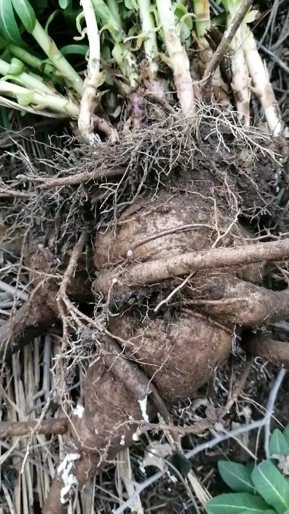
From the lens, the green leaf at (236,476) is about 33 cm away.
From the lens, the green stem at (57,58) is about 31 cm away.
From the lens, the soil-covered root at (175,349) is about 28 cm away.
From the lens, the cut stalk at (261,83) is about 32 cm away.
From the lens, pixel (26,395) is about 35 cm away.
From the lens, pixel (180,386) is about 29 cm away.
